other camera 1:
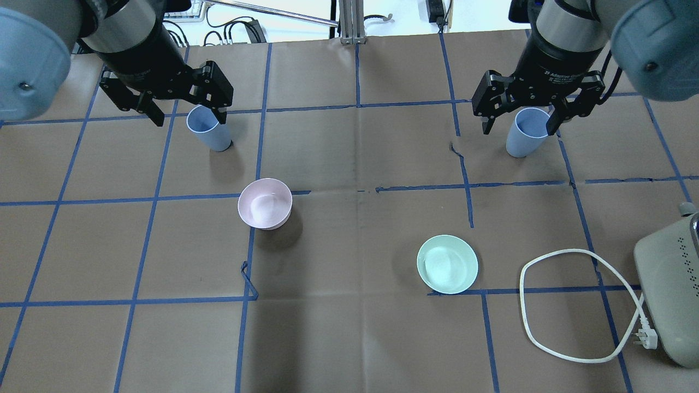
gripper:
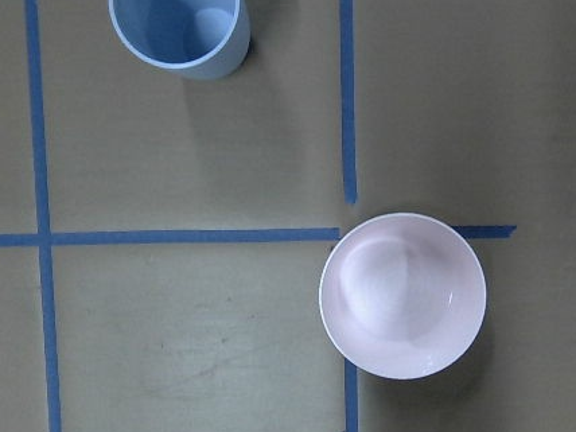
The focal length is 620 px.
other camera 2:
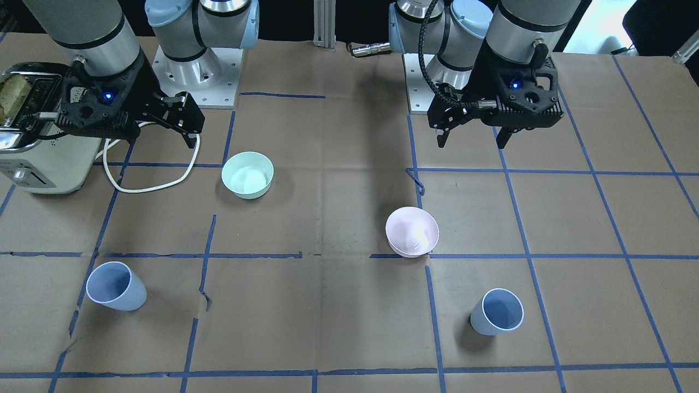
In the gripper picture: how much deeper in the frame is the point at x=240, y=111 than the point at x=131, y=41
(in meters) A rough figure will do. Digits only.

0.08

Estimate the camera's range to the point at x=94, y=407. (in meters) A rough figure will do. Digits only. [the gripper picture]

0.51

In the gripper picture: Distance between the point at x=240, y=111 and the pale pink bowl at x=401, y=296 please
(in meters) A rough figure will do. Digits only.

0.19

